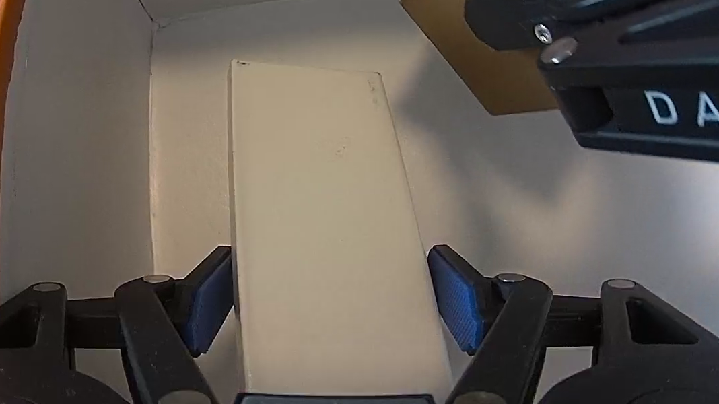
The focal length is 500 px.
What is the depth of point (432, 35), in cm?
16.8
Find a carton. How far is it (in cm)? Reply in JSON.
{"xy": [454, 16], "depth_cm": 15.4}
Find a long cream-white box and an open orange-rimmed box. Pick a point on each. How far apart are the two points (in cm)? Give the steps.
Long cream-white box: pixel (324, 213), depth ~ 13.3 cm
Open orange-rimmed box: pixel (16, 64), depth ~ 10.8 cm
Offset across the image ~ 8.7 cm
Depth offset = 13.3 - 10.8 = 2.5 cm
Distance = sqrt(offset across the image**2 + depth offset**2) = sqrt(8.7**2 + 2.5**2) = 9.1 cm
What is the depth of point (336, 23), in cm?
23.2
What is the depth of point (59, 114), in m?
0.131
